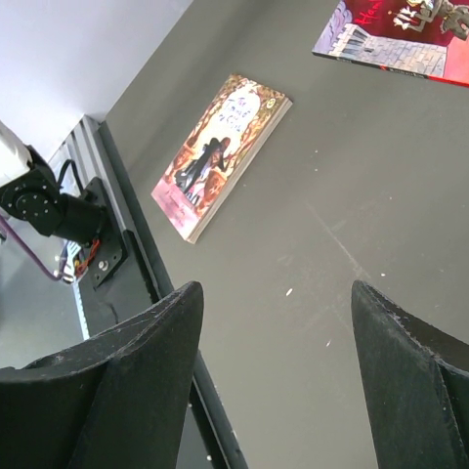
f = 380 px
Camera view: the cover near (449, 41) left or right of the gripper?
right
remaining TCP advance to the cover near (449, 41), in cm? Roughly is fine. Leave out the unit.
26
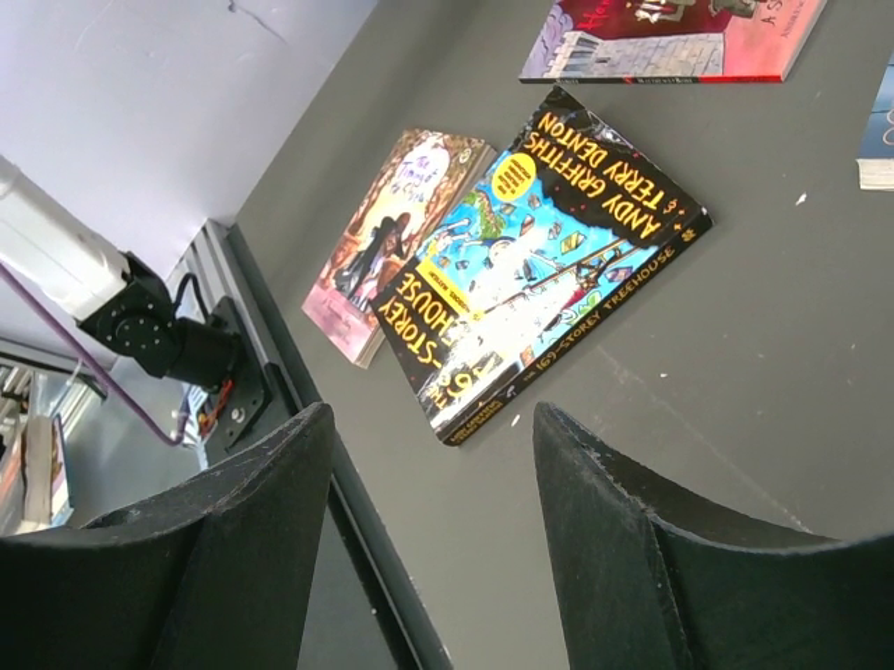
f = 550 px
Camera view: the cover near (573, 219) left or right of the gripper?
right
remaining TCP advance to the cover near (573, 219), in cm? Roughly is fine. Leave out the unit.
18
